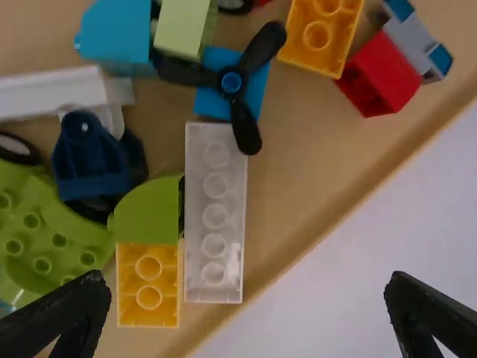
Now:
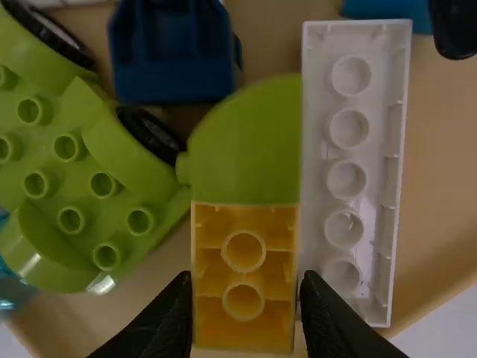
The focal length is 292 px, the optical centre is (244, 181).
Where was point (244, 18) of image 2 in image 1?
[134, 117]
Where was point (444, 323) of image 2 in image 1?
[281, 300]
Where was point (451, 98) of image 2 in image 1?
[268, 164]
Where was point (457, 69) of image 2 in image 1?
[269, 147]
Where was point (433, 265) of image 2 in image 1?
[268, 266]
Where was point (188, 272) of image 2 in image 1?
on the gripper
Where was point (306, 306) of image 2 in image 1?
on the gripper
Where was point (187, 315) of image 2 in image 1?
on the gripper
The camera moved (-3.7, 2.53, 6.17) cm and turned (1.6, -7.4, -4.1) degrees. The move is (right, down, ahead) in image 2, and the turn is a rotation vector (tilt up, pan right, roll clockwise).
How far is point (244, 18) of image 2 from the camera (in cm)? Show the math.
Same point in image 1: (134, 117)
Lens distortion: small
Corrected for the turn = (134, 117) rotated by (-1.6, 7.4, 4.1) degrees = (180, 122)
Parallax in y = 122 - 18 = 104 px
Pixels from centre = 122 - 181 = -59 px
Depth = (focal length × move down - pixels from centre × move ahead) / parallax = (292 × 2.53 - (-59) × 6.17) / 104 = (738.76 - (-364.03)) / 104 = 1102.79 / 104 = 10.6 cm
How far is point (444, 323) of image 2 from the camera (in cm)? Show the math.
Same point in image 1: (281, 300)
Lens distortion: small
Corrected for the turn = (281, 300) rotated by (-1.6, 7.4, 4.1) degrees = (312, 316)
Parallax in x = 312 - 444 = -132 px
Pixels from centre = 312 - 244 = 68 px
Depth = (focal length × move right - pixels from centre × move ahead) / parallax = (292 × (-3.7) - 68 × 6.17) / (-132) = (-1080.4 - 419.56) / (-132) = -1499.96 / (-132) = 11.4 cm
